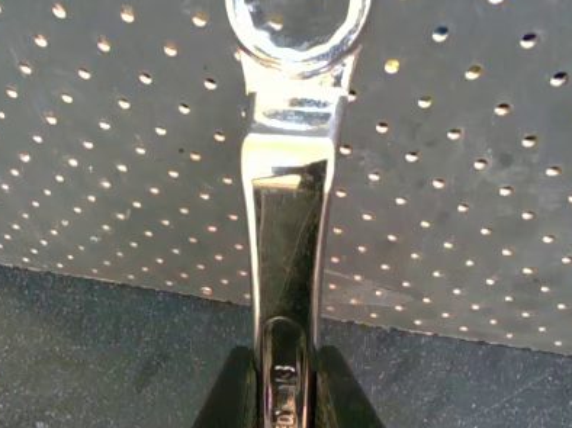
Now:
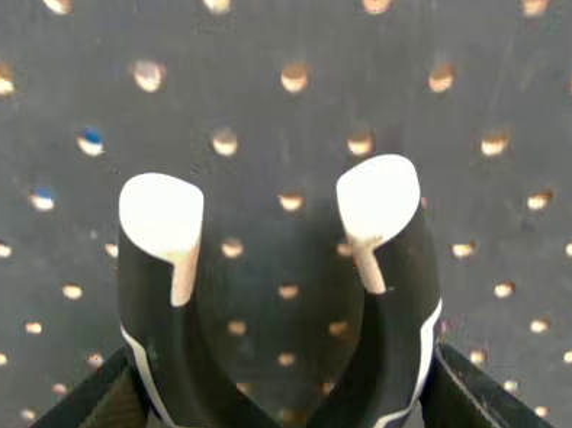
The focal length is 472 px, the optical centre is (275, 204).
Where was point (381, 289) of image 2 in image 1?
moved
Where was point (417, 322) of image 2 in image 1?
moved
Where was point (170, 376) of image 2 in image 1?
moved
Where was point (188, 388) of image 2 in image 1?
moved
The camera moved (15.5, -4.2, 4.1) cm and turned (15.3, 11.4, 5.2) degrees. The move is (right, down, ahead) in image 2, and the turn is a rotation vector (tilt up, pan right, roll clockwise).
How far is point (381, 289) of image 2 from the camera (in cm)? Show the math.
In image 1: it moved, so can't triangulate
Depth by eye: about 7.6 cm
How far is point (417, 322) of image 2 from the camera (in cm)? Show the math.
In image 1: it moved, so can't triangulate
Depth by eye: about 7.8 cm
